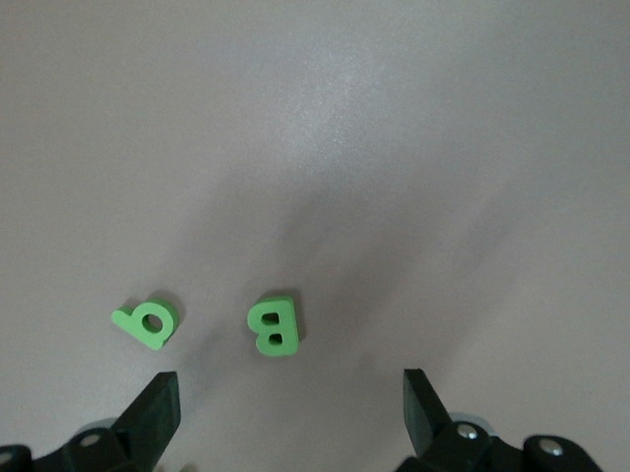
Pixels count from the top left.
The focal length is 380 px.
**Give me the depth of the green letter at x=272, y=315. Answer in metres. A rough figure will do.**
0.21 metres

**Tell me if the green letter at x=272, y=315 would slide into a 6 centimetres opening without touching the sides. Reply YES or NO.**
YES

